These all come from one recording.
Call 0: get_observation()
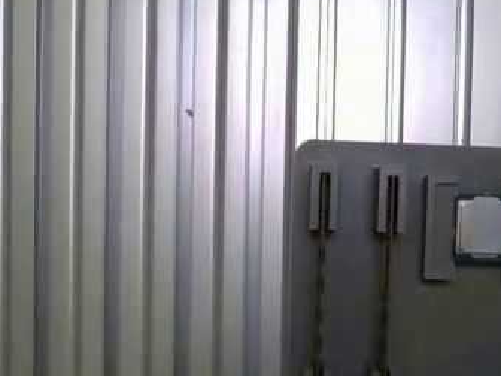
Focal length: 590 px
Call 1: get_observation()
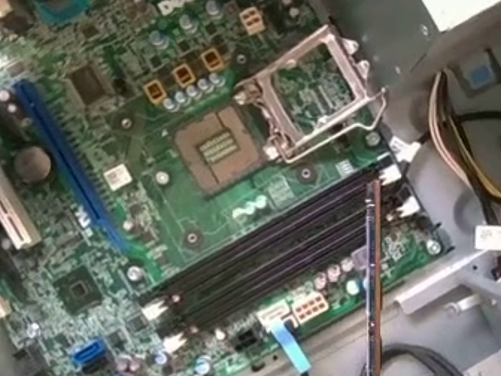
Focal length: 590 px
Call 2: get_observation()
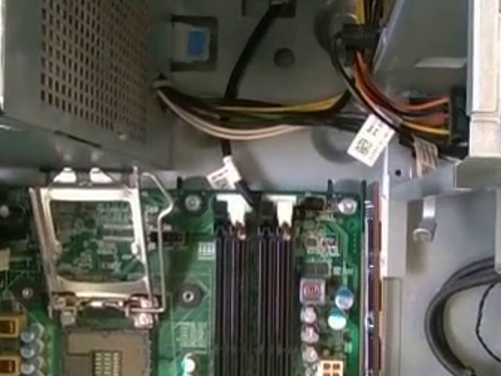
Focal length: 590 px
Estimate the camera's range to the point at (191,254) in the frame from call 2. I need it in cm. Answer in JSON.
{"estimate_cm": 27.9}

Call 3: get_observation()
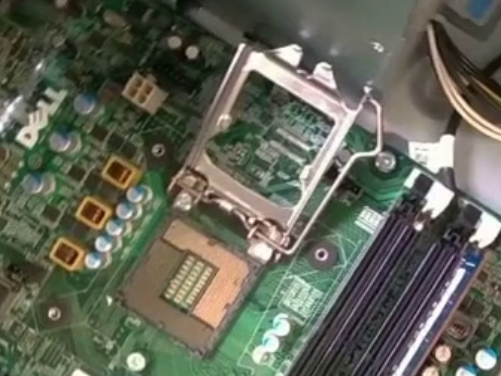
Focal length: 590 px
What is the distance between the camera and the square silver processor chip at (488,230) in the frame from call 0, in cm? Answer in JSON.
{"estimate_cm": 30.5}

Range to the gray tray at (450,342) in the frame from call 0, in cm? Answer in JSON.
{"estimate_cm": 31.6}

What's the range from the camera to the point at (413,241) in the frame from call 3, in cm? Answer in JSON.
{"estimate_cm": 21.7}

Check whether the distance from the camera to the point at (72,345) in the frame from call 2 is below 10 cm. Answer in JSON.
{"estimate": false}

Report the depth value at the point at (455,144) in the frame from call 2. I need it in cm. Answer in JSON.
{"estimate_cm": 24.4}

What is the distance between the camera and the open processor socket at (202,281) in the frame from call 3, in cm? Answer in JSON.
{"estimate_cm": 23.2}

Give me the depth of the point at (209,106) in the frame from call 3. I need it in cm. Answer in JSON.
{"estimate_cm": 23.3}

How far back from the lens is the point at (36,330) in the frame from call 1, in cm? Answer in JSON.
{"estimate_cm": 35.1}

